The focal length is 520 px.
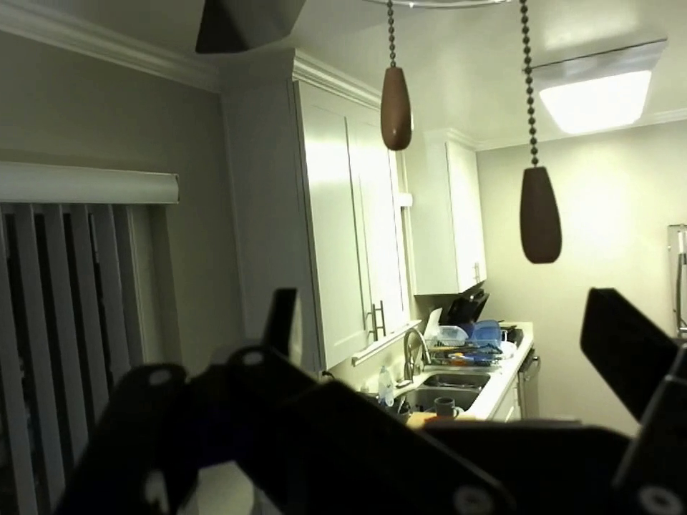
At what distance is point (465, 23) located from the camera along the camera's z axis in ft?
5.727

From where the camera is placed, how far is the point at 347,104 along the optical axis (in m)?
2.084

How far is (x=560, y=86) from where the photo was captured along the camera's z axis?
223.8cm

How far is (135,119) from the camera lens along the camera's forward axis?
5.003 feet

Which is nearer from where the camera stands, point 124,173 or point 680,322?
point 124,173

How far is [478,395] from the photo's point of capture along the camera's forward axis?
9.443 ft

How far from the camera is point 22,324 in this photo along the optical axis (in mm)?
1291

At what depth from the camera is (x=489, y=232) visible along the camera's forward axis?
4226 mm

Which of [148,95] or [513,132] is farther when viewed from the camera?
[513,132]

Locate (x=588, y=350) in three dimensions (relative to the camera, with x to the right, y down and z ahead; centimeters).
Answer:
(7.4, 2.8, 15.7)

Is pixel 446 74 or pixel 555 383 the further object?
pixel 555 383

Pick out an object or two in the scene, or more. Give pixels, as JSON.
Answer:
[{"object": "long rope", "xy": [539, 214]}, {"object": "shorter cord", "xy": [395, 107]}]

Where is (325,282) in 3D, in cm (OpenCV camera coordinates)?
(-6.2, 8.7, 185.5)

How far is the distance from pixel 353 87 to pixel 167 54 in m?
0.762

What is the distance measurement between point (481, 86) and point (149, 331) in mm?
1856

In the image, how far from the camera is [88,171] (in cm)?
135.1

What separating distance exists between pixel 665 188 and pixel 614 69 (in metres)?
1.977

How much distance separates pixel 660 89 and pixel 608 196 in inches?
43.82
